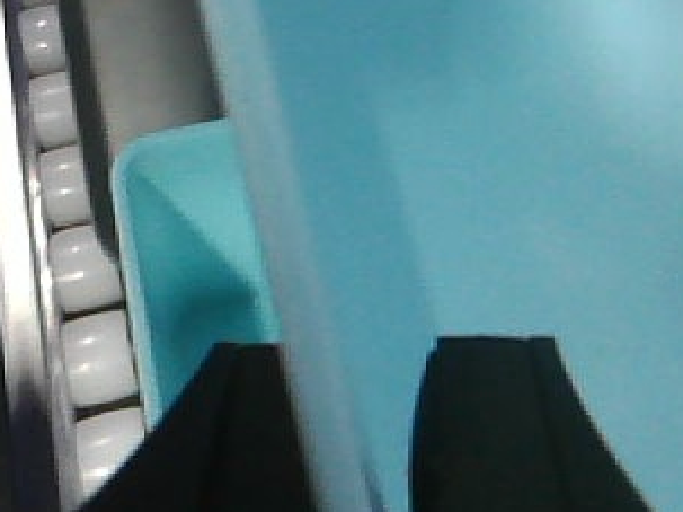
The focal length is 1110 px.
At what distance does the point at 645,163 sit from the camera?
191 millimetres

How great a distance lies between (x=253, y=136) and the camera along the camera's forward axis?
11.3cm

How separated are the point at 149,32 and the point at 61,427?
0.166 m

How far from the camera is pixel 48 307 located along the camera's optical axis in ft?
1.464

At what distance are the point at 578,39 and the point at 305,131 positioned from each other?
0.170ft

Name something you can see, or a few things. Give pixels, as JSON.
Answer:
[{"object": "bin", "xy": [192, 224]}]

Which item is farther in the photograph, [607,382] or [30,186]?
[30,186]

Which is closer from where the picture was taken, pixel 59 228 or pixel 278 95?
pixel 278 95

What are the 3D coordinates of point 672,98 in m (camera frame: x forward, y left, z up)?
(0.192, -0.058, 0.027)

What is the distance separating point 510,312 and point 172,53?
1.036ft

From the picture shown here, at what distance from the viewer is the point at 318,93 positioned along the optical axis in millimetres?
183

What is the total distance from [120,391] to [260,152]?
0.330 meters

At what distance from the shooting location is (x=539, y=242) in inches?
7.40

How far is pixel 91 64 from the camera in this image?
470 millimetres

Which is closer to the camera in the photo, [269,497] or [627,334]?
[269,497]

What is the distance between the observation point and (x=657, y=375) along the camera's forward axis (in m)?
0.189

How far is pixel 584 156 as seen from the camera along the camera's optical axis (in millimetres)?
190

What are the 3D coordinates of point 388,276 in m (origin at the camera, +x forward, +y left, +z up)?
(0.182, -0.008, -0.003)
